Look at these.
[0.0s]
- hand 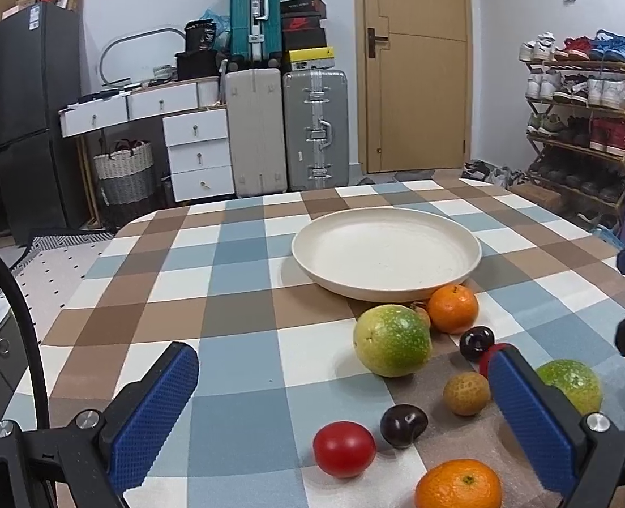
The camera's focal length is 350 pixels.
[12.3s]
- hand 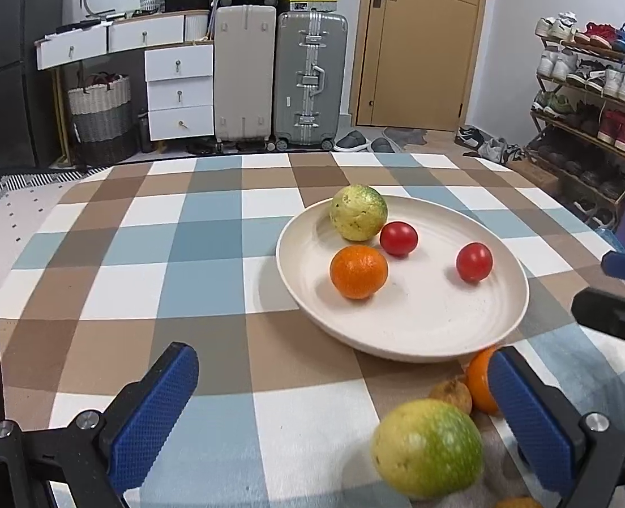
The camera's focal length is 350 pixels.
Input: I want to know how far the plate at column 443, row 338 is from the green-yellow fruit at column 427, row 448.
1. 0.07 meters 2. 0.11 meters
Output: 2
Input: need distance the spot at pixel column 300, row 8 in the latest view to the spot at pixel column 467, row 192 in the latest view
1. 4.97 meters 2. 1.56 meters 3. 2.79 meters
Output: 2
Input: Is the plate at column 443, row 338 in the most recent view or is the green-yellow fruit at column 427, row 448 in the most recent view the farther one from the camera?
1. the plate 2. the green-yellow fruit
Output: 1
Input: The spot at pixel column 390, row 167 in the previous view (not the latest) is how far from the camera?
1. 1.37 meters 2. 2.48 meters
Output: 2
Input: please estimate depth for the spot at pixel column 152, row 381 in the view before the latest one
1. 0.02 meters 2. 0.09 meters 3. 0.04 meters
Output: 2
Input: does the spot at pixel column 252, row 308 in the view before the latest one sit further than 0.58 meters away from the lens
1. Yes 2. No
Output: 2
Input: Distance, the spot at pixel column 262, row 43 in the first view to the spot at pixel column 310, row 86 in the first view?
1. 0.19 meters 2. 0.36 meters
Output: 2
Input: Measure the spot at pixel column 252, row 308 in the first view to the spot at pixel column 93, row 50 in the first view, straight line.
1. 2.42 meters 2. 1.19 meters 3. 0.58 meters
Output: 1
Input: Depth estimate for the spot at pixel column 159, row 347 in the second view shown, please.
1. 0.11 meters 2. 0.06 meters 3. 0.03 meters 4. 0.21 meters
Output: 4
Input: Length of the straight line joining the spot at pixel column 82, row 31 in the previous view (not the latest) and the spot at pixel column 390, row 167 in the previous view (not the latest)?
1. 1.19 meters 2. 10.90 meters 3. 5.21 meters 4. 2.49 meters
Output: 4
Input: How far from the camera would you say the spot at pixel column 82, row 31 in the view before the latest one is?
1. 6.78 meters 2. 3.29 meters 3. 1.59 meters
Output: 3
